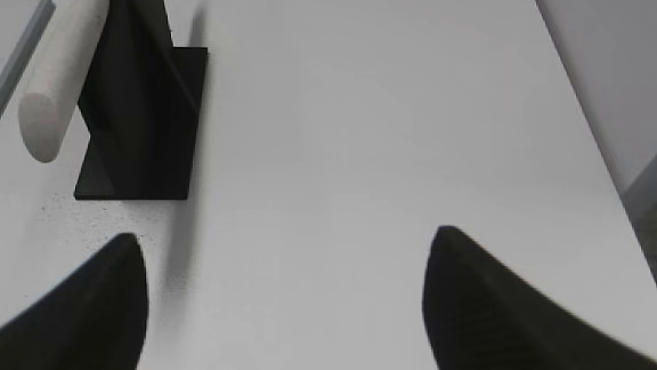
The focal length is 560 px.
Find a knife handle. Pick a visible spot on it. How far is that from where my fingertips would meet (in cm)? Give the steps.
Where the fingertips would meet: pixel (289, 274), depth ≈ 12.1 cm
Knife handle: pixel (53, 93), depth ≈ 24.7 cm
Forward = object depth − fingertip depth = 24.7 − 12.1 = 12.6 cm
Right of the fingertips ≈ -10.5 cm
Down from the fingertips ≈ -5.4 cm
Straight-line distance = √(forward² + right² + down²) = √(12.6² + (-10.5)² + (-5.4)²) = 17.3 cm
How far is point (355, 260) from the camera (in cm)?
36.1
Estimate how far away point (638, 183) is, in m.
0.39
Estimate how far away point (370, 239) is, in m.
0.37
